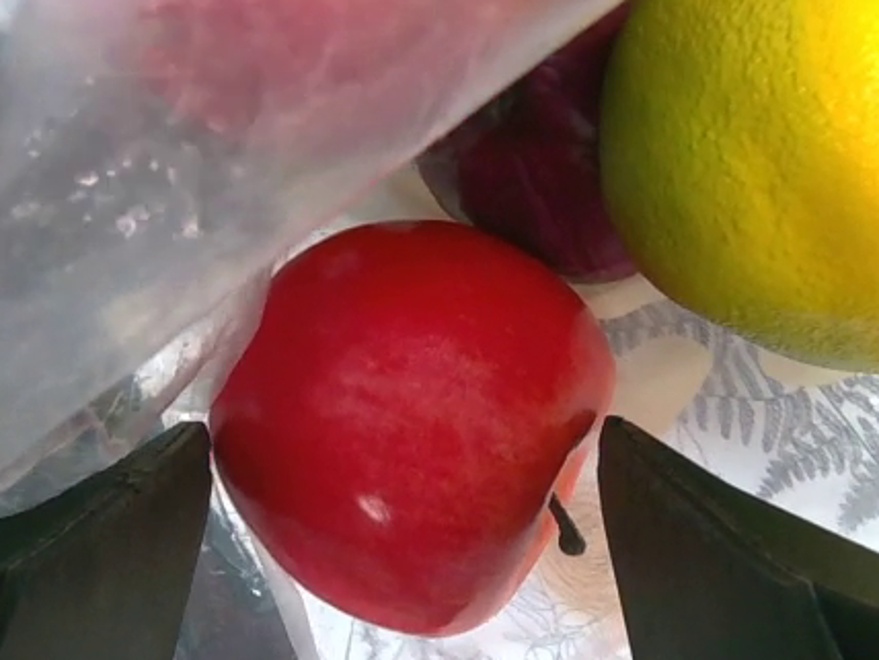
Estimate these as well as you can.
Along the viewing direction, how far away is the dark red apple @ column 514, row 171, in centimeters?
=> 14.5 cm
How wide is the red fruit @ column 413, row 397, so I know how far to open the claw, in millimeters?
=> 56 mm
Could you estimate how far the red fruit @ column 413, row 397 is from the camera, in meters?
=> 0.127 m
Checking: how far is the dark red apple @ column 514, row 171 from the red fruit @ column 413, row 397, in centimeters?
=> 4.7 cm
